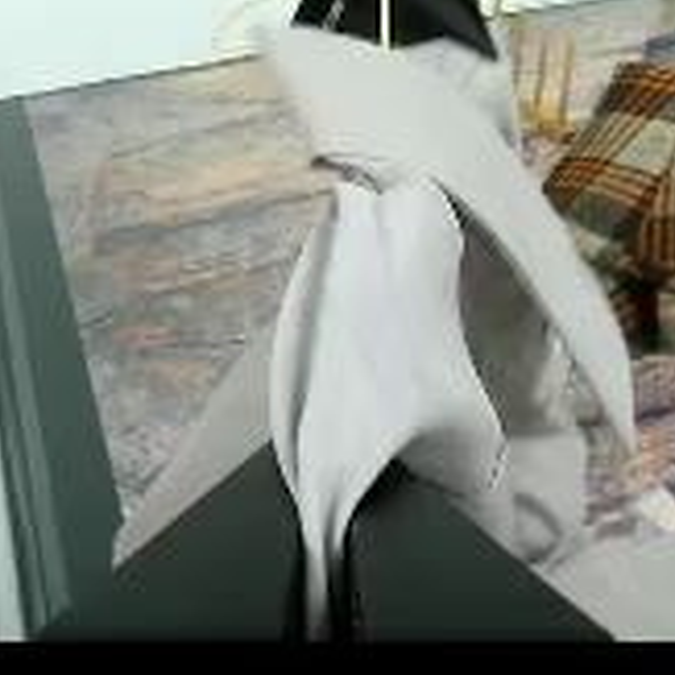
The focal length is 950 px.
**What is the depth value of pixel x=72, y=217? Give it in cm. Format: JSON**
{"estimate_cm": 84.4}

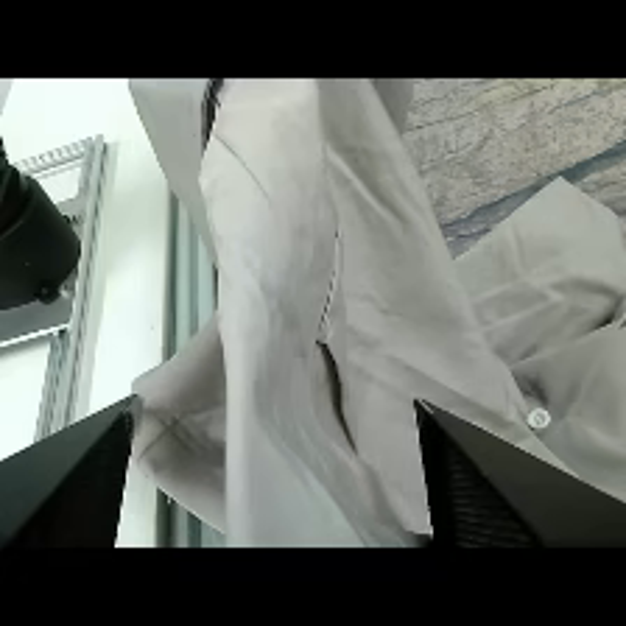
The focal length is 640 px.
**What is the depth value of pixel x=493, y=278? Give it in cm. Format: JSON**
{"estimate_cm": 44.0}

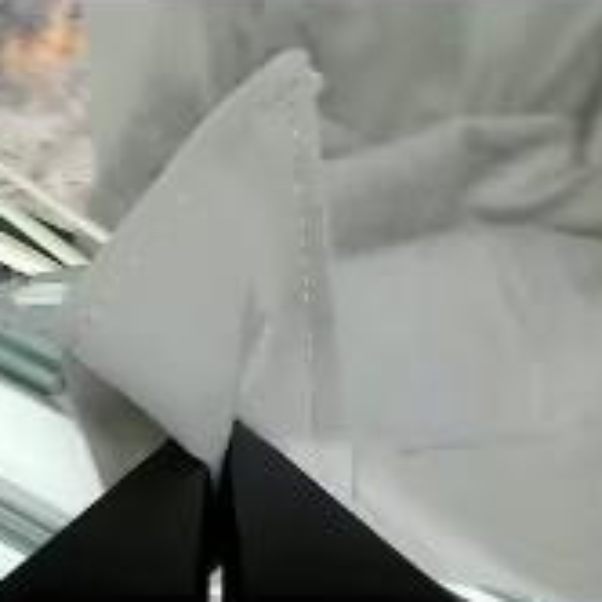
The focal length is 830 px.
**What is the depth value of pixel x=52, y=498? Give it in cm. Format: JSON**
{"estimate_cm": 54.3}

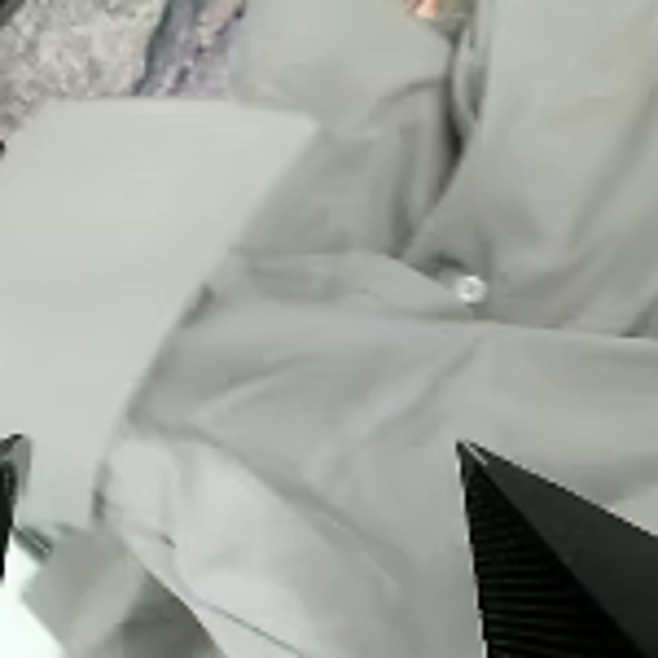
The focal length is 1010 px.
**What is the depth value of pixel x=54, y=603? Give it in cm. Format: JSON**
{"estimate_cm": 49.8}

